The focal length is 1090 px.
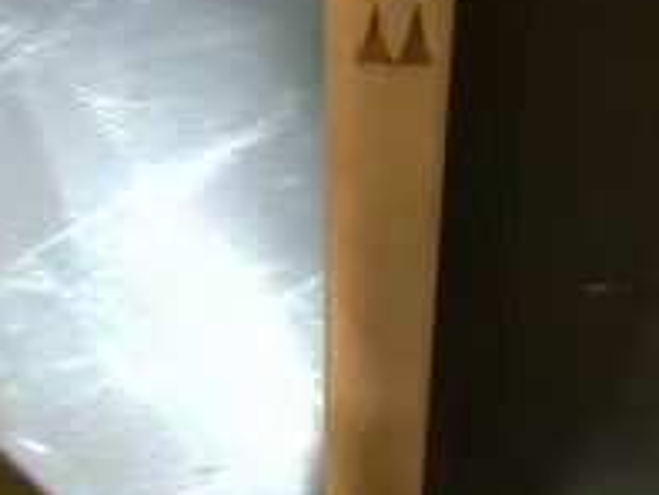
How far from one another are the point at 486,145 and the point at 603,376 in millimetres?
20

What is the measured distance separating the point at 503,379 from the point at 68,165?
0.117ft

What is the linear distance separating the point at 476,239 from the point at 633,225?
11 mm

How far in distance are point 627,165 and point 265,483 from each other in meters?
0.041

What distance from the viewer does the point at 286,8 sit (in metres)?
0.070

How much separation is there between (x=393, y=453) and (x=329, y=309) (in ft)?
0.043

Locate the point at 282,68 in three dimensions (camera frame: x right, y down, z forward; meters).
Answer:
(-0.003, -0.012, 0.072)

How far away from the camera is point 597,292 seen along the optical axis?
75mm

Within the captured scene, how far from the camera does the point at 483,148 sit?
72 millimetres

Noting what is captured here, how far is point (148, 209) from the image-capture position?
0.261 feet

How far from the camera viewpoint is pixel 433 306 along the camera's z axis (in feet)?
0.252

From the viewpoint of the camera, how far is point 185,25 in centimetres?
7.2

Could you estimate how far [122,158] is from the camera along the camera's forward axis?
7.8cm

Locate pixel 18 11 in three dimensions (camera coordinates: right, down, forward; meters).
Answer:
(-0.021, -0.016, 0.074)

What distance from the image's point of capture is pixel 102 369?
0.088 meters

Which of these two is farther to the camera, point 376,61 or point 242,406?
point 242,406

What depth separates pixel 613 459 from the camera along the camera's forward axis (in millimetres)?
82

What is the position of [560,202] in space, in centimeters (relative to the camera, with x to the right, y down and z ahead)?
(1.6, -0.3, 7.3)
